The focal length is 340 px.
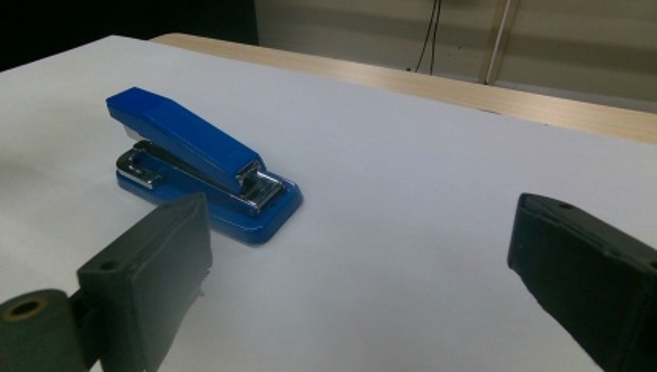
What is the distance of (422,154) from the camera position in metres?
0.248

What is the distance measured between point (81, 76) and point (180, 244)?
0.436 m

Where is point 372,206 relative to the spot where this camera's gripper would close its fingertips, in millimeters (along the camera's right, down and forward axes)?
(19, 7, 97)

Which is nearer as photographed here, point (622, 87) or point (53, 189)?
point (53, 189)

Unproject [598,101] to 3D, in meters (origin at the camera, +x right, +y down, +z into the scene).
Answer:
(0.954, -0.296, 1.176)

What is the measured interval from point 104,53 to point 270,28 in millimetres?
1221

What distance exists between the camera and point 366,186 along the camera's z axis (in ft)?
0.735

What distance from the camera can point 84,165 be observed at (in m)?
0.259

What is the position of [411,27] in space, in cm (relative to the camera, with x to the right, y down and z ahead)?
(31.8, -60.3, 127.7)

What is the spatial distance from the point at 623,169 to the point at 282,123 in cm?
24.9

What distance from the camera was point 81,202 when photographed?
226mm

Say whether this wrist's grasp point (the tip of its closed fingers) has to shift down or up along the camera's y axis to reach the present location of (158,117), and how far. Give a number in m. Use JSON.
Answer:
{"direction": "up", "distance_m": 0.047}

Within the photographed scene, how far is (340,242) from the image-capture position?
190mm

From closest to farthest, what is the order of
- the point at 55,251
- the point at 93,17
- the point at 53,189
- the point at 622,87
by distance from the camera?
the point at 55,251
the point at 53,189
the point at 93,17
the point at 622,87

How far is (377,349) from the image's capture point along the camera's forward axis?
0.145 m

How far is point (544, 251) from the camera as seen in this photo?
0.081m

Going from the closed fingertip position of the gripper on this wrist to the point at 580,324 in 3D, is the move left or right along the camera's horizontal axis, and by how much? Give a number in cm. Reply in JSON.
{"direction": "right", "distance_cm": 4.6}

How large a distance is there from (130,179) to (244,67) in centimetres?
21.4

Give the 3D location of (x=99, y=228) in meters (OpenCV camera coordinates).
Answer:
(-0.141, 0.027, 0.207)

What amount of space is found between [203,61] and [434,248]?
1.183 feet

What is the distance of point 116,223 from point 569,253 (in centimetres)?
23.0

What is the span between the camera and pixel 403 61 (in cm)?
136.7

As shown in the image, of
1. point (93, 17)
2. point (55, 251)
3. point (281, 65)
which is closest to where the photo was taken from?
point (55, 251)

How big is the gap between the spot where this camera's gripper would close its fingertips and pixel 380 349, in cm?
7.3

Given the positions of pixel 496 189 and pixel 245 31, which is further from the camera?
pixel 245 31

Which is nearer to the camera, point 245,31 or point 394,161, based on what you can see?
point 394,161

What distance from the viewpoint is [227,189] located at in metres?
0.196
